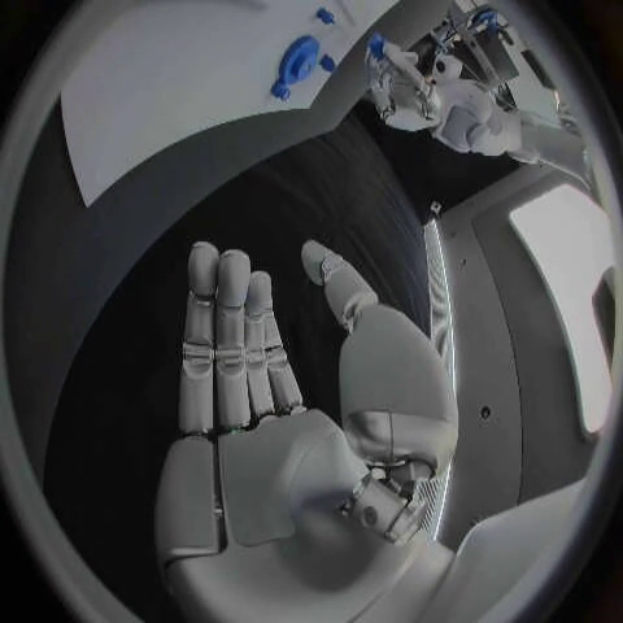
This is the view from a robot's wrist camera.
distance the surface at (223, 152) to the surface at (432, 197) (inches) = 127.5
distance the surface at (158, 216) to the surface at (441, 200) (inches) = 133.5
distance the surface at (258, 139) to the surface at (158, 208) (inches) = 8.1
depth at the surface at (223, 152) (inches) = 8.0
estimated depth of the surface at (158, 208) (inches) = 6.3
farther one between the surface at (181, 153) and the surface at (441, 200) = surface at (441, 200)
farther one between the surface at (158, 216) and the surface at (258, 139) = surface at (258, 139)
the surface at (432, 197) range from camera (inches) = 86.5
